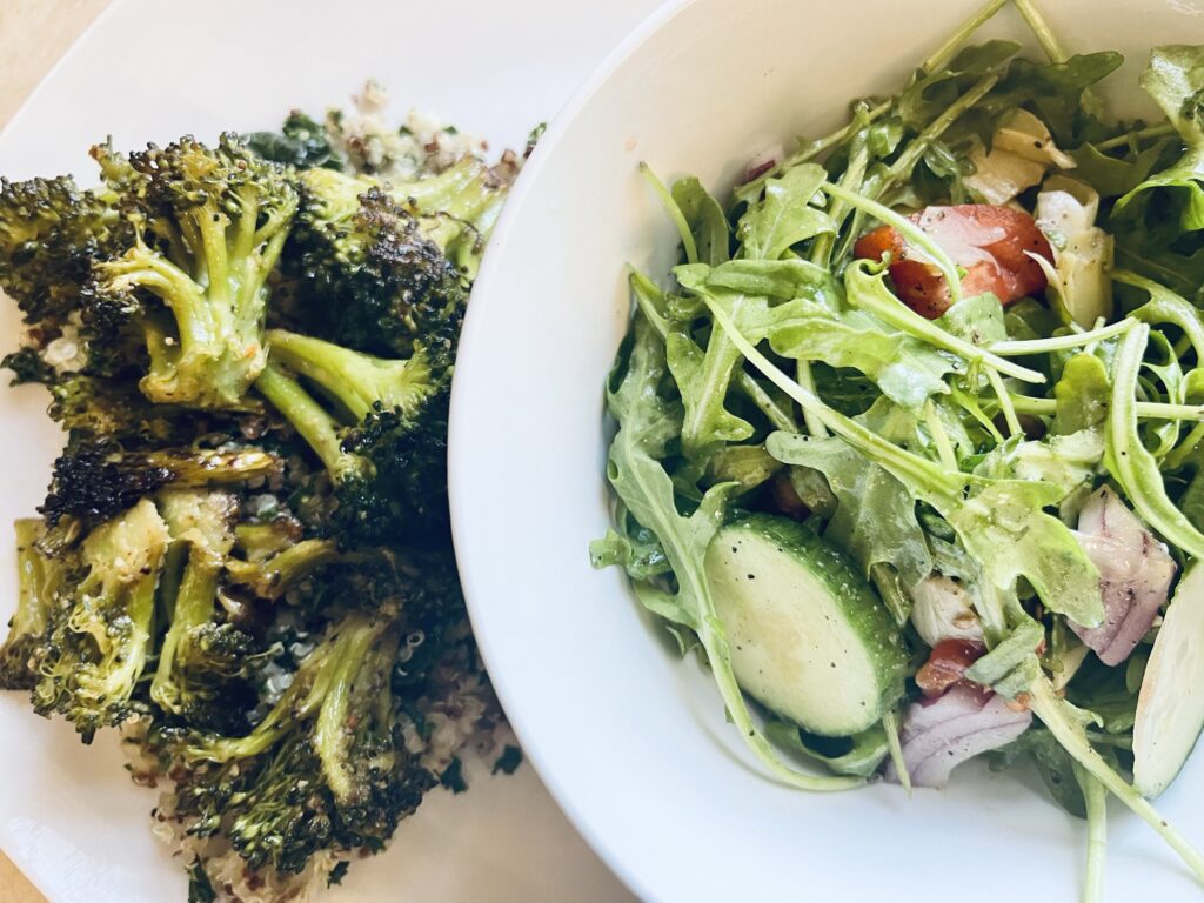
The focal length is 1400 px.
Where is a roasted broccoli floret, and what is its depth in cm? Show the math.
Location: (196, 269)
Edge pixels: (174, 402), (222, 135)
Size in the image = √((222 − 174)² + (402 − 135)²) = 271 px
Physical size ≈ 5.0 cm
Depth = focal length × physical size ÷ size in the image = 1400 × 5.0 ÷ 271 = 25.8 cm
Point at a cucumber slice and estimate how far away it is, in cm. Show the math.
Location: (804, 628)
Edge pixels: (730, 523), (874, 721)
Size in the image = √((874 − 730)² + (721 − 523)²) = 245 px
Physical size ≈ 4.2 cm
Depth = focal length × physical size ÷ size in the image = 1400 × 4.2 ÷ 245 = 24.0 cm
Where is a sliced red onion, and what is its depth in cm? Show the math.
Location: (1122, 575)
Edge pixels: (1115, 493), (1126, 657)
Size in the image = √((1126 − 1115)² + (657 − 493)²) = 164 px
Physical size ≈ 2.8 cm
Depth = focal length × physical size ÷ size in the image = 1400 × 2.8 ÷ 164 = 23.9 cm
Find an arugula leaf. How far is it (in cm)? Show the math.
Location: (680, 530)
Edge pixels: (636, 316), (781, 780)
Size in the image = √((781 − 636)² + (780 − 316)²) = 486 px
Physical size ≈ 8.4 cm
Depth = focal length × physical size ÷ size in the image = 1400 × 8.4 ÷ 486 = 24.2 cm
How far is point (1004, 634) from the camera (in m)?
0.234
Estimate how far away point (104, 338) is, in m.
0.257
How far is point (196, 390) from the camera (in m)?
0.252
